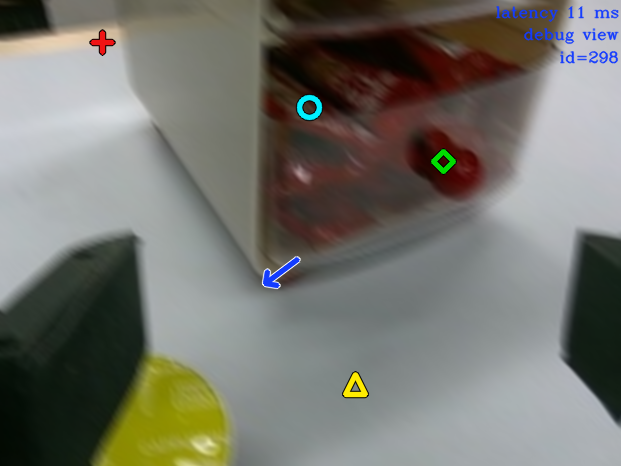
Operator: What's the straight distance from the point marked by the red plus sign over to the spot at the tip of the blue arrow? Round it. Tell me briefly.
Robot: Straight line: 11 inches.
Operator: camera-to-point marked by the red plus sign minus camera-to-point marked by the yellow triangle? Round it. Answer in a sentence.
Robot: It's 8 inches farther away.
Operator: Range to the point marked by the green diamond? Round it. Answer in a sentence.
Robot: The point marked by the green diamond sits about 7 inches away.
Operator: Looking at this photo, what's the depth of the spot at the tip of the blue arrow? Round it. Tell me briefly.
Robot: Roughly 9 inches.
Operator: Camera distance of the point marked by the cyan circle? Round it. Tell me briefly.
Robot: 7 inches from the camera.
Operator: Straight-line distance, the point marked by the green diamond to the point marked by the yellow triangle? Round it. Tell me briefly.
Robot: Best guess: 3 inches.
